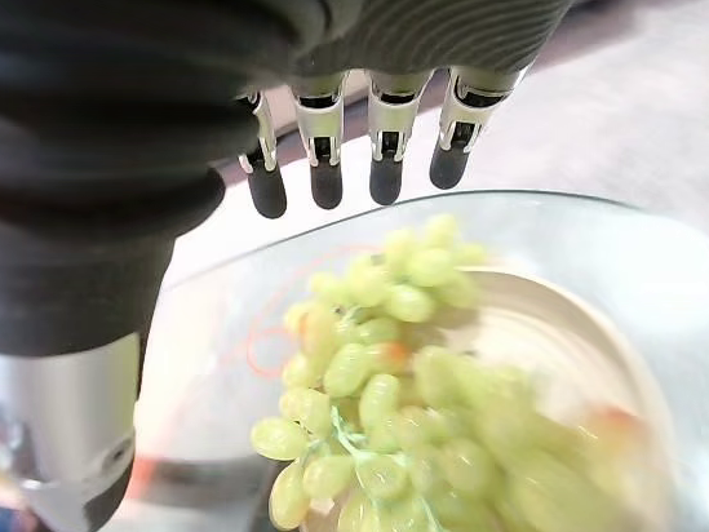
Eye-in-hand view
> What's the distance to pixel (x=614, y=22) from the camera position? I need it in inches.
I'd say 39.6 inches.
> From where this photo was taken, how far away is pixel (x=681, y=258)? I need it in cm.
Around 23.6 centimeters.
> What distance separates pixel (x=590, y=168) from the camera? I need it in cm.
Somewhere near 78.9 centimeters.
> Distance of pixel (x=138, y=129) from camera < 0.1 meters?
Yep
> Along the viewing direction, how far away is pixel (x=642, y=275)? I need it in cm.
The camera is 24.3 centimeters from pixel (x=642, y=275).
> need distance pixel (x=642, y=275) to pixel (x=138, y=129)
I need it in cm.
27.5 centimeters or so.
